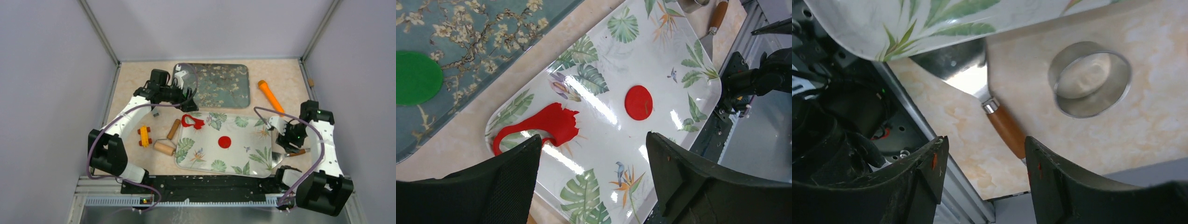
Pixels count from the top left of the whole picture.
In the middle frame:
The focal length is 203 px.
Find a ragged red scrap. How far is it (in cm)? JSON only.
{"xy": [554, 123], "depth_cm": 29.2}
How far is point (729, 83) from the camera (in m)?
0.497
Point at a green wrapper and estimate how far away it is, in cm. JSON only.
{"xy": [414, 77], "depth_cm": 22.9}
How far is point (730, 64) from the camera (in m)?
0.521
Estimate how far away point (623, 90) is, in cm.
36.4
